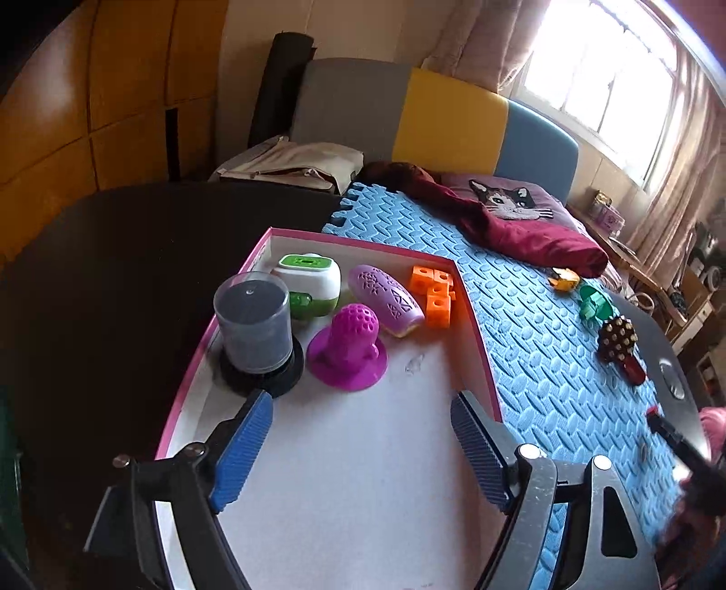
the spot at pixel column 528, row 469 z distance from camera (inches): 2.4
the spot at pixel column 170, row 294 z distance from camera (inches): 9.4
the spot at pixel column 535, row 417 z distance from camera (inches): 7.5
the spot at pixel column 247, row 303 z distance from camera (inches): 5.3
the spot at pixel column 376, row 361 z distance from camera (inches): 7.9
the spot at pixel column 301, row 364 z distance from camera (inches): 7.2
